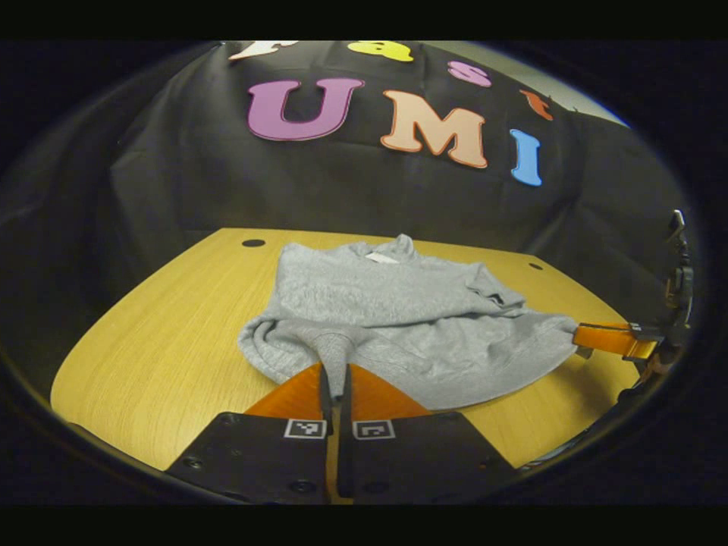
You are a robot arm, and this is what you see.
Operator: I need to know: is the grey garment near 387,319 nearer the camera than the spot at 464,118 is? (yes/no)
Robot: yes
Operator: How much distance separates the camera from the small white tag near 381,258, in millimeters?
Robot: 487 mm, roughly.
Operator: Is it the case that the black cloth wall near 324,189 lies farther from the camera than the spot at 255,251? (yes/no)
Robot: yes
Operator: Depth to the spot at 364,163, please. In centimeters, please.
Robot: Roughly 57.8 cm.
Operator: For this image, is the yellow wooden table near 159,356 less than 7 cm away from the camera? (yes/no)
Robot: no
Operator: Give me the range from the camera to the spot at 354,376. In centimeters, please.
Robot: I'd say 12.3 cm.
